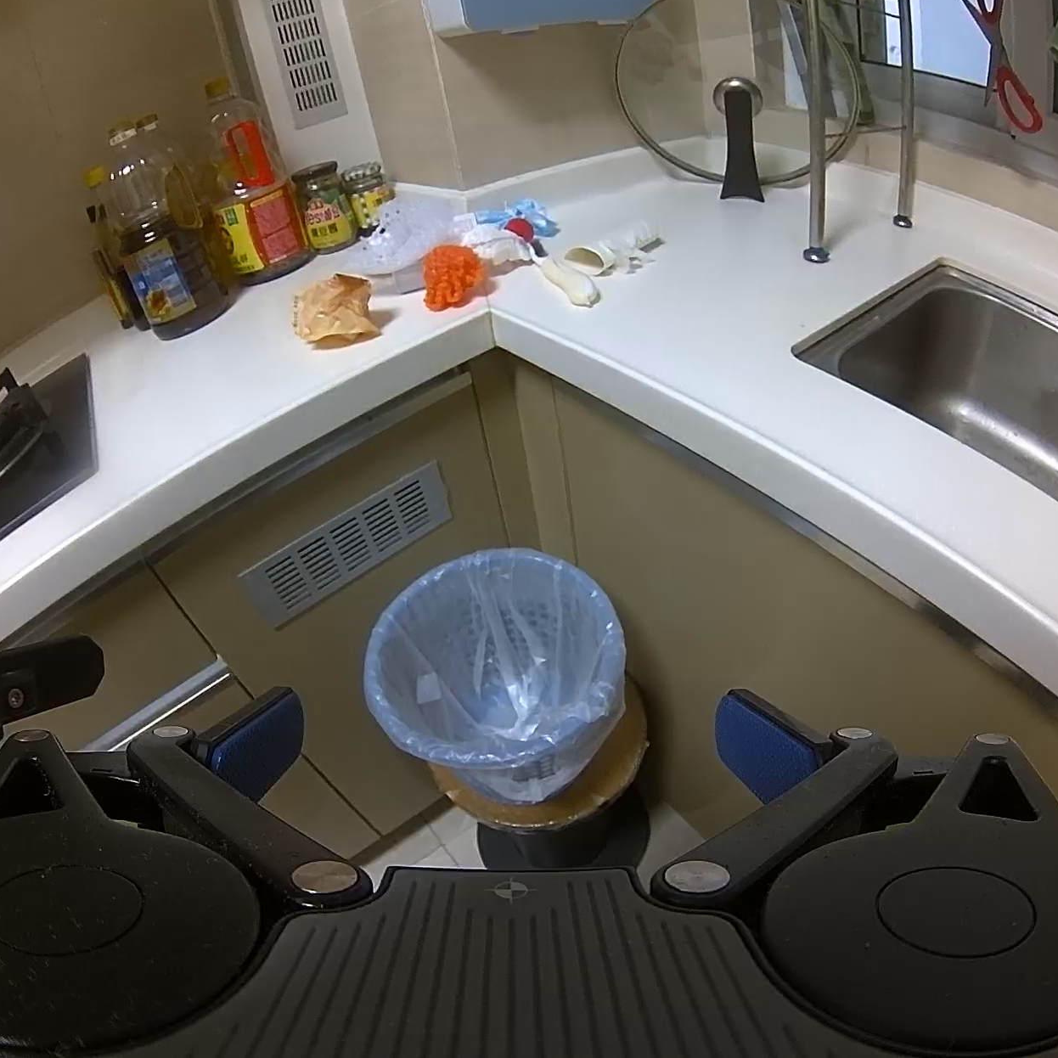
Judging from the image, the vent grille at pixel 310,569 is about 9.0 inches long.
